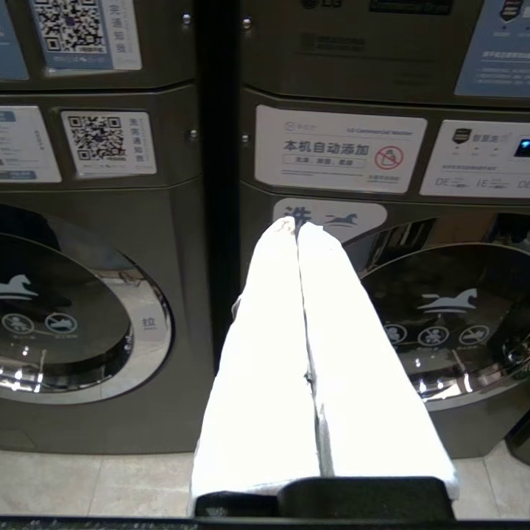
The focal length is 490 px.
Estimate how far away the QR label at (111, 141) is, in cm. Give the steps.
Physical span ≈ 9.7 cm
Edge pixels: (70, 145), (151, 139)
Span in the image = √((151 − 70)² + (145 − 139)²) = 81 px
Distance from the camera = focal length × physical span / span in the image = 490 × 9.7 / 81 = 58.7 cm
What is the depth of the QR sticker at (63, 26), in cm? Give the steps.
Physical span ≈ 6.3 cm
Edge pixels: (40, 26), (103, 26)
Span in the image = 103 − 40 = 63 px
Distance from the camera = focal length × physical span / span in the image = 490 × 6.3 / 63 = 49.0 cm
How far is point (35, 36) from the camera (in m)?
0.483
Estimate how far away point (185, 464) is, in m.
1.229
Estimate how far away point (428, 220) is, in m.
0.651
